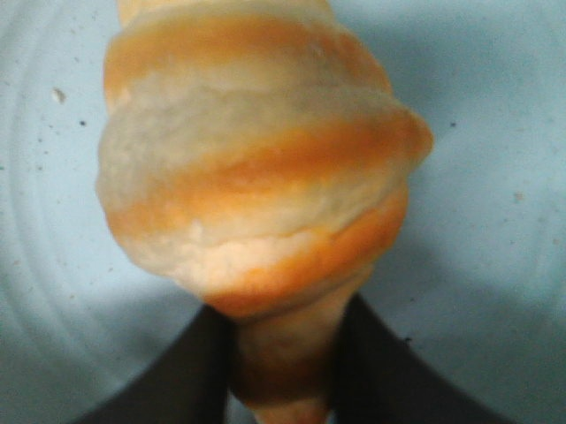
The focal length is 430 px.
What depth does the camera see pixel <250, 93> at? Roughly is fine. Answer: about 8 cm
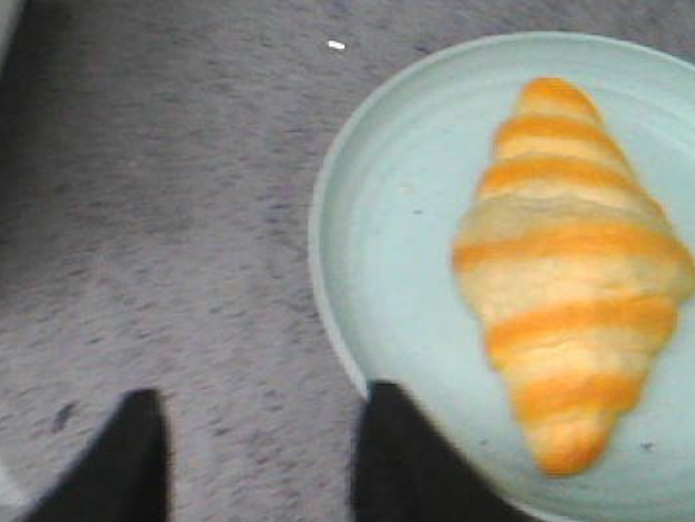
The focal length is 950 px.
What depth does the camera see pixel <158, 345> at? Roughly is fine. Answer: about 36 cm
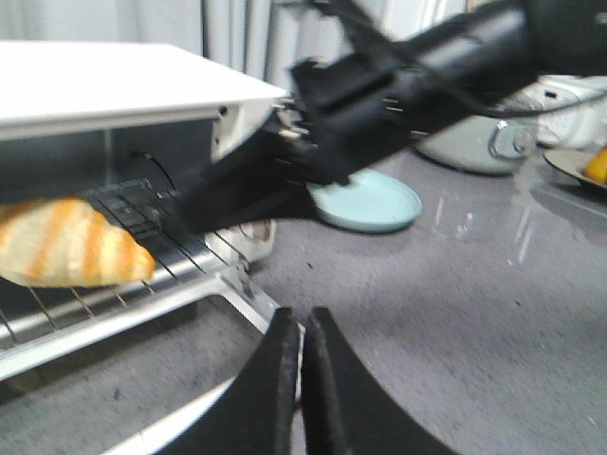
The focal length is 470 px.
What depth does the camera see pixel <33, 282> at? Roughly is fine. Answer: about 33 cm
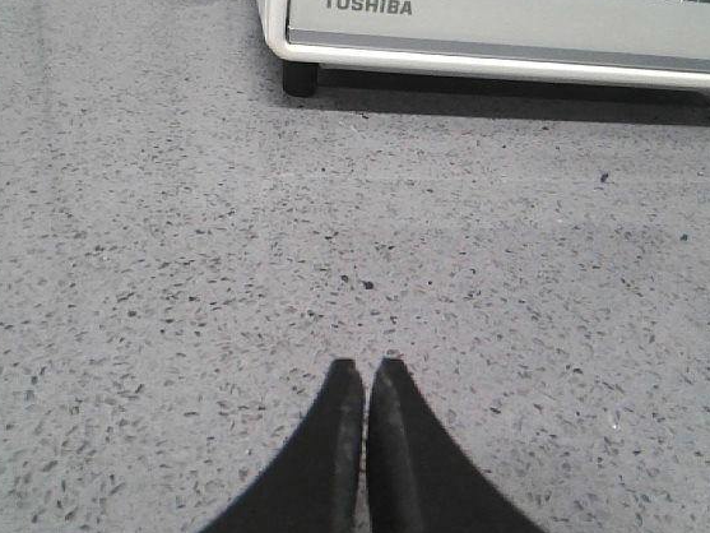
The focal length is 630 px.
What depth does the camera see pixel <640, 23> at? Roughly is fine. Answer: about 30 cm
